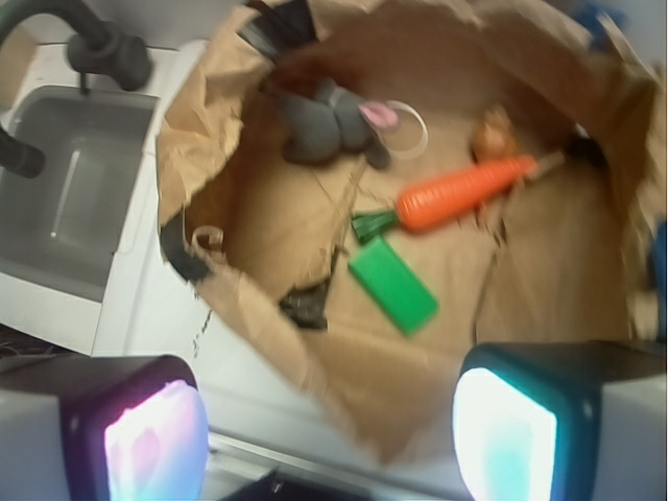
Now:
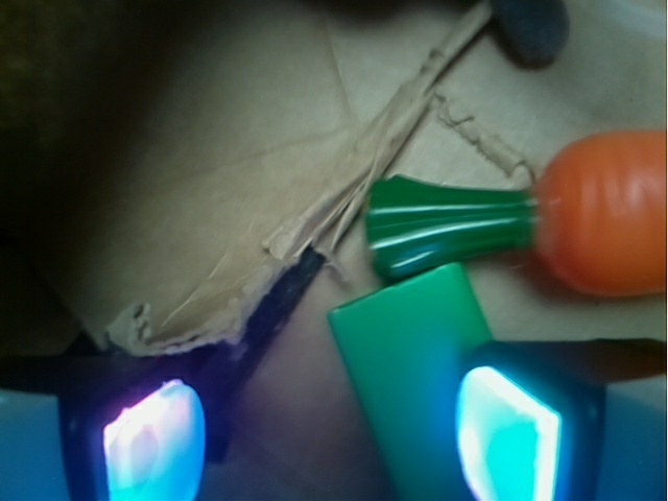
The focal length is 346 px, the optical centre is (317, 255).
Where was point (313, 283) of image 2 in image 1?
[337, 259]
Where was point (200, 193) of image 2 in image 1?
[289, 241]
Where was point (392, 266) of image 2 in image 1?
[364, 236]
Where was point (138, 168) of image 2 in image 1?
[261, 239]
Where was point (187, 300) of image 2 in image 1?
[298, 277]
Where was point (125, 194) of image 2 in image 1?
[259, 250]
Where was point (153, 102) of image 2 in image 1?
[258, 214]
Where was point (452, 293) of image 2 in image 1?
[380, 243]
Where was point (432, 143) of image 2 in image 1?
[360, 202]
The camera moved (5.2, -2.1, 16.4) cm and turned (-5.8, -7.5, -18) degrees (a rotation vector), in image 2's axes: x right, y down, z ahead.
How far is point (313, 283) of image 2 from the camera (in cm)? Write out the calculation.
Match in image 1: (337, 259)
Lens distortion: small
Corrected for the turn = (337, 259) rotated by (5.8, 7.5, 18) degrees = (386, 237)
Parallax in x = 386 − 313 = 73 px
Pixels from centre = 386 − 317 = 69 px
Depth = (focal length × move right − pixels from centre × move ahead) ÷ parallax = (346 × 5.2 − 69 × 16.4) ÷ 73 = (1799.2 − 1131.6) ÷ 73 = 667.6 ÷ 73 = 9.1 cm
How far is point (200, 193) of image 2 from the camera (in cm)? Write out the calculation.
Match in image 1: (289, 241)
Lens distortion: small
Corrected for the turn = (289, 241) rotated by (5.8, 7.5, 18) degrees = (345, 205)
Parallax in x = 345 − 200 = 145 px
Pixels from centre = 345 − 317 = 28 px
Depth = (focal length × move right − pixels from centre × move ahead) ÷ parallax = (346 × 5.2 − 28 × 16.4) ÷ 145 = (1799.2 − 459.2) ÷ 145 = 1340 ÷ 145 = 9.2 cm
